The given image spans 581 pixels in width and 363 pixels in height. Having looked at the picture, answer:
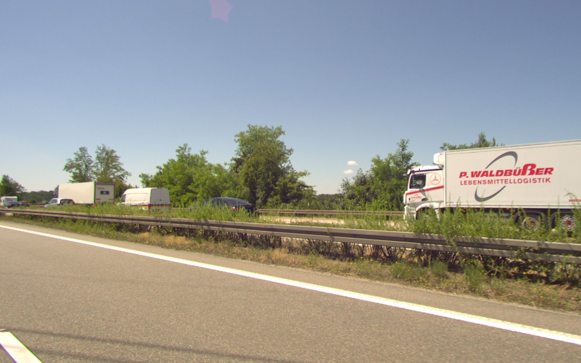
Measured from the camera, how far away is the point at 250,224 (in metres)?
10.6

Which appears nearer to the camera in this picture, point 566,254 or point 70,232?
point 566,254

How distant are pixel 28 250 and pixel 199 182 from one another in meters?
37.7

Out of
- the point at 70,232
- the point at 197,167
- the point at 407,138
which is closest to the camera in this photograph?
the point at 70,232

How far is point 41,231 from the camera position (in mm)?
18401

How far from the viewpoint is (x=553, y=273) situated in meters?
6.01

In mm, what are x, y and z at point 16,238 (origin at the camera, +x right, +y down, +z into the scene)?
(-10262, 2085, 14678)

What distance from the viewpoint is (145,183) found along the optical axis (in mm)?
64678

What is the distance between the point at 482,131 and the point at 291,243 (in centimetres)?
2536

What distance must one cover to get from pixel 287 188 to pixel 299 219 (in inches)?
1233

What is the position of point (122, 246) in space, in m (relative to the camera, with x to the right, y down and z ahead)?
(-5.23, 1.95, 12.05)

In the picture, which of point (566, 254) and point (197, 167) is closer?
point (566, 254)

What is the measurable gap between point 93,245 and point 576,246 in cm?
1252

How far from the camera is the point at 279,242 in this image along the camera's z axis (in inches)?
405

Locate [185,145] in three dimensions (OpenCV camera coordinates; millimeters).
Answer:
(-15371, -5144, 57100)

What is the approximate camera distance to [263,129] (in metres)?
52.0

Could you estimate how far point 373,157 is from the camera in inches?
1377

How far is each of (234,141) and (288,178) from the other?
16169 millimetres

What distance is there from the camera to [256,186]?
4374 cm

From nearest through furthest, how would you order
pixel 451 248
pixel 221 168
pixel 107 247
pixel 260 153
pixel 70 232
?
pixel 451 248 < pixel 107 247 < pixel 70 232 < pixel 260 153 < pixel 221 168

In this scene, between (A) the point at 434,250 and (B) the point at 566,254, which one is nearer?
(B) the point at 566,254

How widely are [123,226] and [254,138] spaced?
37631 mm

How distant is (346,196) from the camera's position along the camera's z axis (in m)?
35.3
